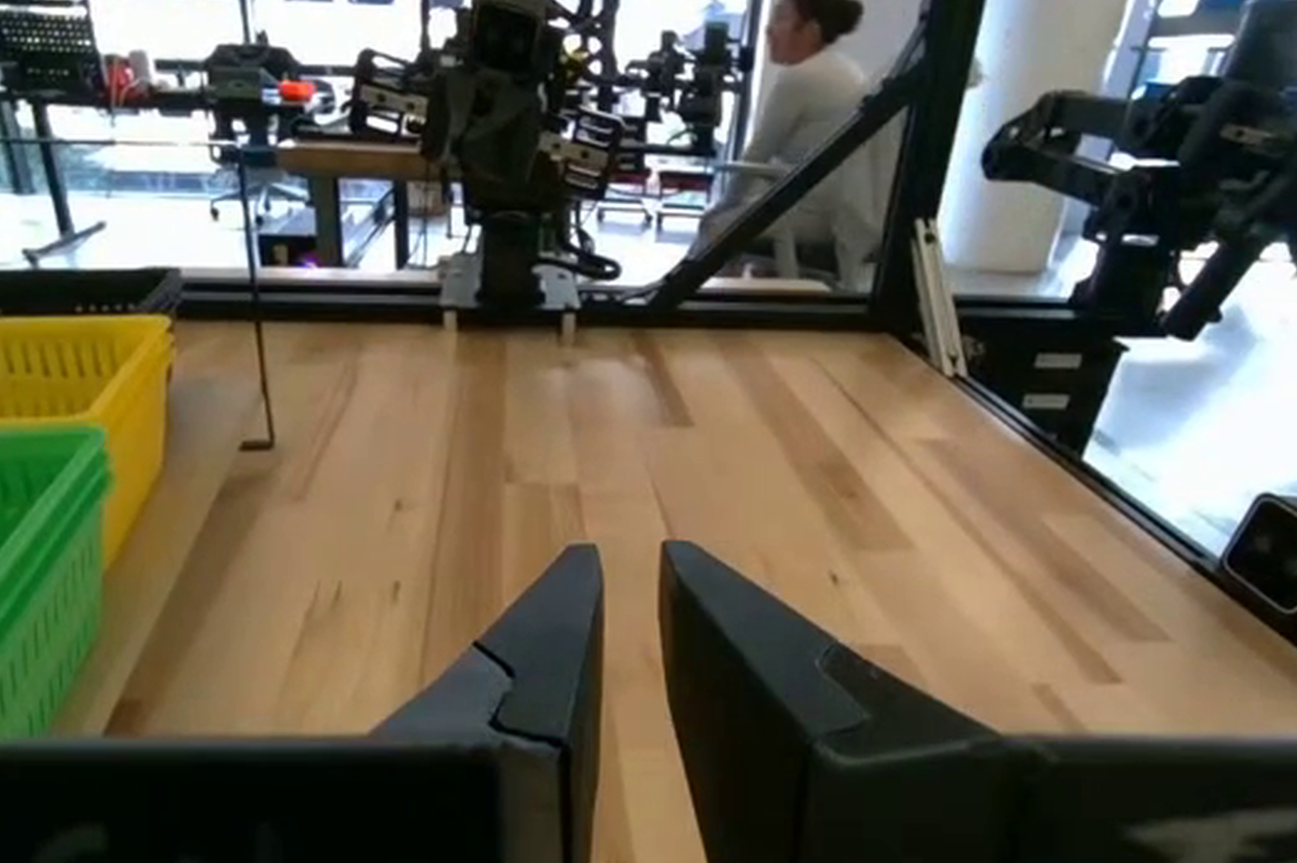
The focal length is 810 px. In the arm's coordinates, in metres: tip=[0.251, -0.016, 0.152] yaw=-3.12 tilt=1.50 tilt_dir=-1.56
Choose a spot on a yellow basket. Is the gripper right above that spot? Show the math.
Yellow basket: at (45, 370)
Where the gripper would land: below the picture
Offset right in the picture ≈ -0.238 m
Offset up in the picture ≈ 0.249 m
Picture right, in the arm's axes = (cos(yaw), sin(yaw)) = (cos(-3.12), sin(-3.12)) = (-1.000, -0.022)
Picture up, in the arm's axes = (-sin(yaw), cos(yaw)) = (0.022, -1.000)
Move = offset right × picture right + offset up × picture up = -0.238 × (-1.000, -0.022) + 0.249 × (0.022, -1.000) = (0.243, -0.244) m
Goal = tip + move = (0.251, -0.016) + (0.243, -0.244) = (0.494, -0.260) m
Distance to move = √(0.243² + (-0.244)²) = 0.344 m
Lined up (within 0.02 m)? 0.344 ≥ 0.02, so no
